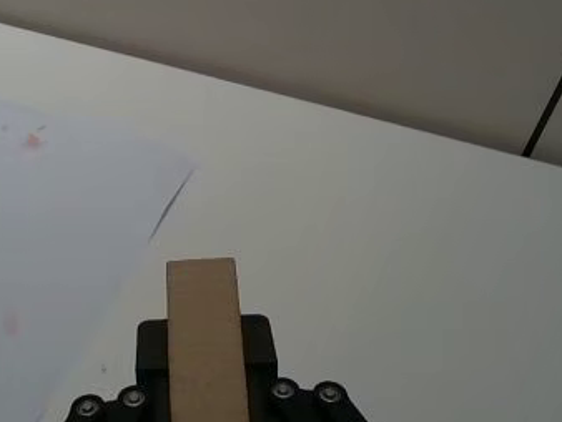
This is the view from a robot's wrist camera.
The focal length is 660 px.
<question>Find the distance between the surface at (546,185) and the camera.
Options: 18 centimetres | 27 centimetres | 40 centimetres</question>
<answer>40 centimetres</answer>
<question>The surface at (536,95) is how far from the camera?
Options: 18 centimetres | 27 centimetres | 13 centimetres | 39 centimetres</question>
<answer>39 centimetres</answer>
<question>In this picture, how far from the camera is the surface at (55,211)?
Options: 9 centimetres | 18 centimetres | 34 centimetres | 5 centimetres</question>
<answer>34 centimetres</answer>
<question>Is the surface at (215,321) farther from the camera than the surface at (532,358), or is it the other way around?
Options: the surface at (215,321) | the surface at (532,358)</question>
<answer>the surface at (532,358)</answer>
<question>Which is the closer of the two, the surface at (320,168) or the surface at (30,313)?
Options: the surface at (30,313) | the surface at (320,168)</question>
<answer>the surface at (30,313)</answer>
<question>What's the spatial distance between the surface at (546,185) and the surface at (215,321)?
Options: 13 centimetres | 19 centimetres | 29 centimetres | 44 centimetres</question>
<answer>29 centimetres</answer>
